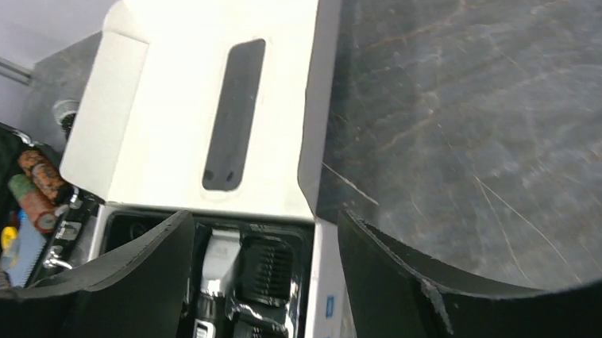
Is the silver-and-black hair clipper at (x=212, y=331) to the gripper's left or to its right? Left.
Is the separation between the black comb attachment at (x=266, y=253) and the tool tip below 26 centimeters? Yes.
